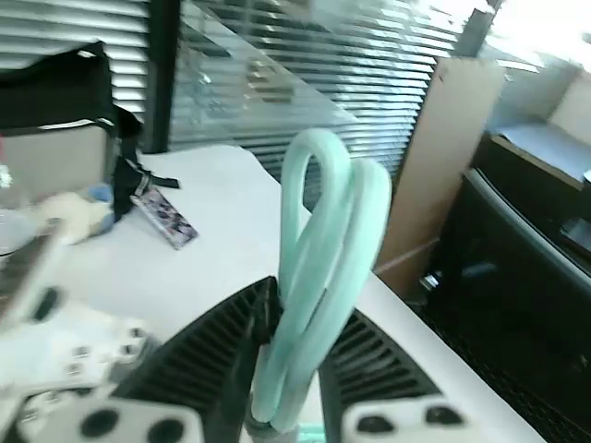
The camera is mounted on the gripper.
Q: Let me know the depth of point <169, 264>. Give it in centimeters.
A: About 57.4 cm from the camera.
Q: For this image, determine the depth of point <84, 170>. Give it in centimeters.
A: 49.9 cm or so.
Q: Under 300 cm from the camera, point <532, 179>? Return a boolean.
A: True
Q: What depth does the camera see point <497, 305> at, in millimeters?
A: Close to 651 mm.
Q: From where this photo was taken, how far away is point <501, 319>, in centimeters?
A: 65.2 cm, roughly.
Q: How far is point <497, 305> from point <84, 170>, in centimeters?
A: My estimate is 61.4 cm.
